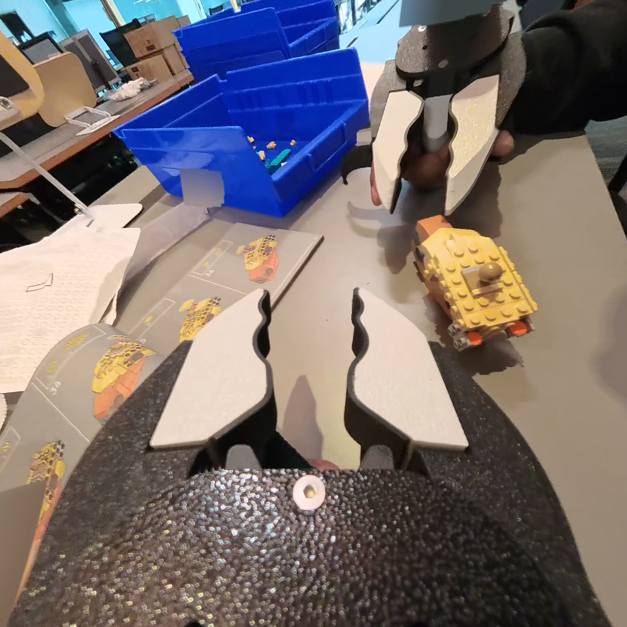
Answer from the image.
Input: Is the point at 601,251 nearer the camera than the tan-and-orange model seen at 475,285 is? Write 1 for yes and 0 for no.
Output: 0
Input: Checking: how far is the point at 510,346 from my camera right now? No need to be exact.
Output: It's about 17 cm away.
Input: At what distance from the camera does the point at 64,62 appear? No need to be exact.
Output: Around 132 cm.
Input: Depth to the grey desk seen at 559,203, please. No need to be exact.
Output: 23 cm, roughly.
